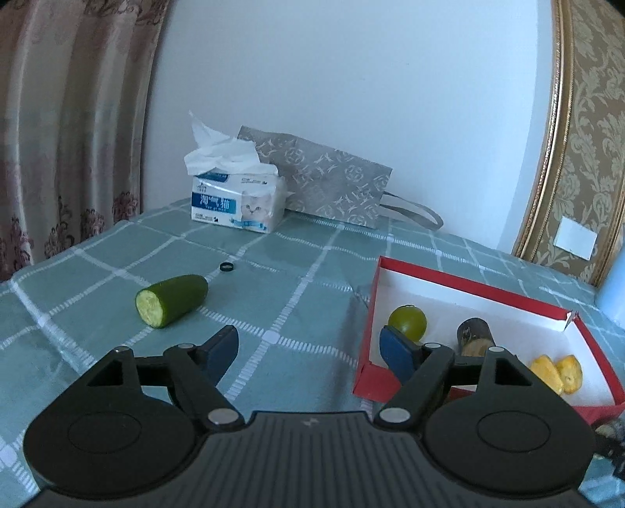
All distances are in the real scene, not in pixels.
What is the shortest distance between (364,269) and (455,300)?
0.124 metres

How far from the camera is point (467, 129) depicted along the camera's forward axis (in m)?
0.652

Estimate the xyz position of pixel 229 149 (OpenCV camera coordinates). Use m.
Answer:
(-0.115, -0.158, 0.385)

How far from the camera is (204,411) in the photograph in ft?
0.199

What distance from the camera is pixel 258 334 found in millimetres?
232

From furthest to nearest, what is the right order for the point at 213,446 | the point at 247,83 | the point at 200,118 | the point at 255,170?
the point at 200,118 > the point at 247,83 > the point at 255,170 > the point at 213,446

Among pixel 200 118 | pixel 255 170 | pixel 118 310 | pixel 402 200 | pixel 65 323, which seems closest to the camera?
pixel 65 323

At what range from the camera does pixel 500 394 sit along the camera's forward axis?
0.059 m

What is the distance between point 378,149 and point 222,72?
1.753ft

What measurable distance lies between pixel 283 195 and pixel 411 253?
22.7 cm

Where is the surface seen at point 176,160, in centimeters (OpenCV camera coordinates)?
(-45.7, -34.0, 88.5)

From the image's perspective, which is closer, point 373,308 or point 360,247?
point 373,308

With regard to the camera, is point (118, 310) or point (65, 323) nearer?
point (65, 323)

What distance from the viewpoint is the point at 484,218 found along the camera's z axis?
0.727 meters

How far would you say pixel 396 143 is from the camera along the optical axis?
0.718 metres

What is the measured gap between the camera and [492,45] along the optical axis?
52.9 cm

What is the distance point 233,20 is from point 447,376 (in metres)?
1.023

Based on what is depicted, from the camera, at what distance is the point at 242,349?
0.214 metres

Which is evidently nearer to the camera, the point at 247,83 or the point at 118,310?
the point at 118,310

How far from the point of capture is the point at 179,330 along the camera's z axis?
0.213 metres

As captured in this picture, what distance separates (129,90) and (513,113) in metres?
1.188

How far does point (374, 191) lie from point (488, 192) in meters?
0.442

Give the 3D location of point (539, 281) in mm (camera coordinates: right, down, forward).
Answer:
(476, 45, 469)
